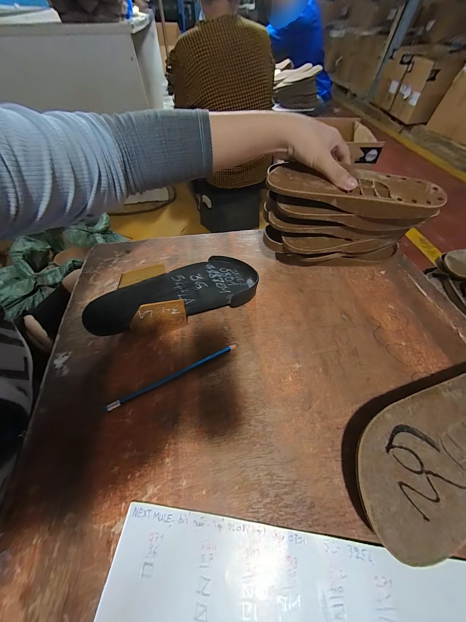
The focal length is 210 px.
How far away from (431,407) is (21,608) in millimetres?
401

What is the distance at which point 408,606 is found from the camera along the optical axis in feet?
0.541

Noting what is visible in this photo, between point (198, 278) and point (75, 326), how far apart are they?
0.195 m

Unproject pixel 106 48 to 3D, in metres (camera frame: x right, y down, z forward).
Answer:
(-0.567, -1.175, 0.951)

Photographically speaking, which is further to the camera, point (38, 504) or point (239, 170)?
point (239, 170)

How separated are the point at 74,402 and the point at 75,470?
7.2cm

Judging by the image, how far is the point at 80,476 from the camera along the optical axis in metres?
0.216

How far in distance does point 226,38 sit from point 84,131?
0.966 m

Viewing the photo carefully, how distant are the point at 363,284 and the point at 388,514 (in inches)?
11.52

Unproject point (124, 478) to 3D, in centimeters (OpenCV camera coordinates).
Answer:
(-11.0, 16.9, 21.4)

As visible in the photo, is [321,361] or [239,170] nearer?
[321,361]

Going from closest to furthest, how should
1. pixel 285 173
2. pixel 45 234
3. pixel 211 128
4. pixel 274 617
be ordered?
1. pixel 274 617
2. pixel 211 128
3. pixel 285 173
4. pixel 45 234

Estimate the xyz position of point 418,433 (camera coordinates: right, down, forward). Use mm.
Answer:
(180, 118, 205)

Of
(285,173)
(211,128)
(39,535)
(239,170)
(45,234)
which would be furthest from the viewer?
(239,170)

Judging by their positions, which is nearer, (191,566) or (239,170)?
(191,566)

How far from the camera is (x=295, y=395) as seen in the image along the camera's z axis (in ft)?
0.836

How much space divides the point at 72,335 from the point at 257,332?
0.266m

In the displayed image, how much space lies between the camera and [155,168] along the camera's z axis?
276mm

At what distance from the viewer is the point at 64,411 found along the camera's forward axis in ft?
0.822

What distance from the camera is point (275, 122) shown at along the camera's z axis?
0.884 ft

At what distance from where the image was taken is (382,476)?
0.613ft

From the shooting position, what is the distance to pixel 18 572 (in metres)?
0.180

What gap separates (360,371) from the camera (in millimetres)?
271
